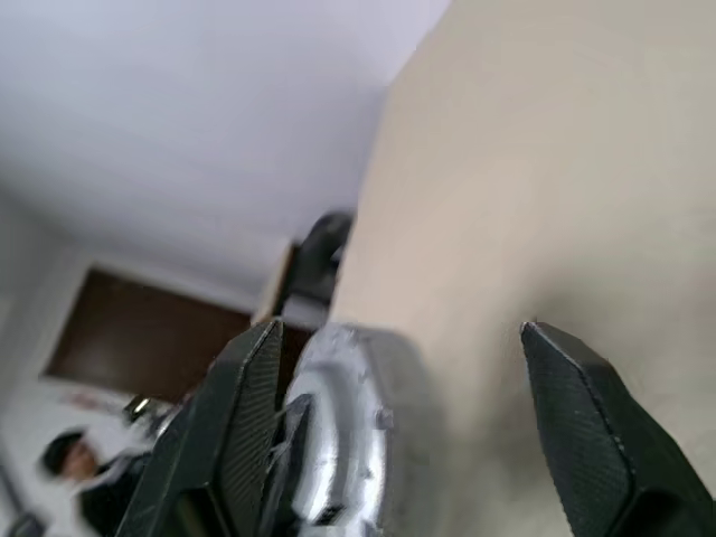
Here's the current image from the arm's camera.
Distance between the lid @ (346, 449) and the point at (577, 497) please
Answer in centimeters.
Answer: 5.5 centimeters.
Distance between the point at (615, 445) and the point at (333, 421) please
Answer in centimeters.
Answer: 7.1 centimeters.
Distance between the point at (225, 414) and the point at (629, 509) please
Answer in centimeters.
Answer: 6.1 centimeters.
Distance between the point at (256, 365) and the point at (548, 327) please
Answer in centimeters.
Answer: 6.5 centimeters.
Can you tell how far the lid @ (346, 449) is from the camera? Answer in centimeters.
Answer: 11.3 centimeters.
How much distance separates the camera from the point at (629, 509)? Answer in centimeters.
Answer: 6.2 centimeters.
